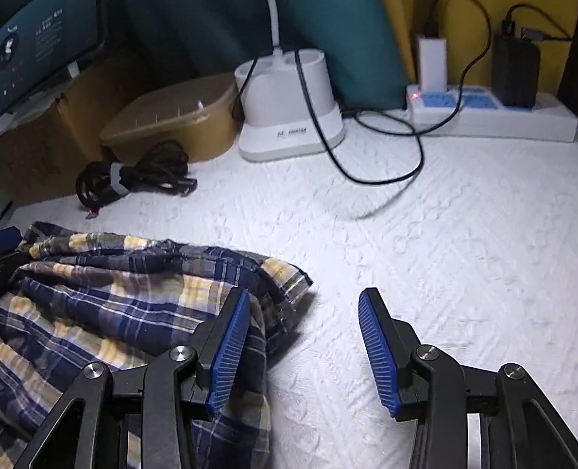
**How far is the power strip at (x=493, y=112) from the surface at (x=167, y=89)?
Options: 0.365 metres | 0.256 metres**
0.365 metres

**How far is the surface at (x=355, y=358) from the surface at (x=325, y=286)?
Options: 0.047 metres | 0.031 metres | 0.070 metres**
0.047 metres

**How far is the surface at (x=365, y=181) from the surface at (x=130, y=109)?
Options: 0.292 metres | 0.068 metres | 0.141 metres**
0.292 metres

